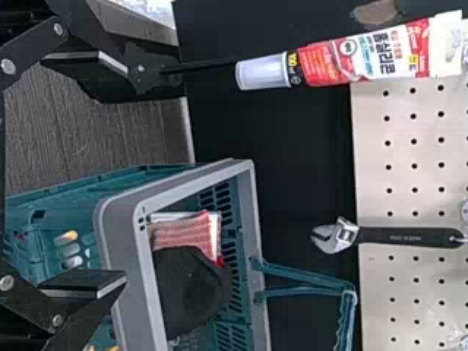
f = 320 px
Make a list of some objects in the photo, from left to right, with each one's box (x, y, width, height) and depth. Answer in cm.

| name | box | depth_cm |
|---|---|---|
| teal plastic basket | [3, 165, 250, 186] | 20.9 |
| red striped package | [148, 211, 73, 52] | 35.5 |
| silicone sealant tube | [235, 10, 229, 81] | 27.4 |
| adjustable wrench | [312, 218, 152, 36] | 33.6 |

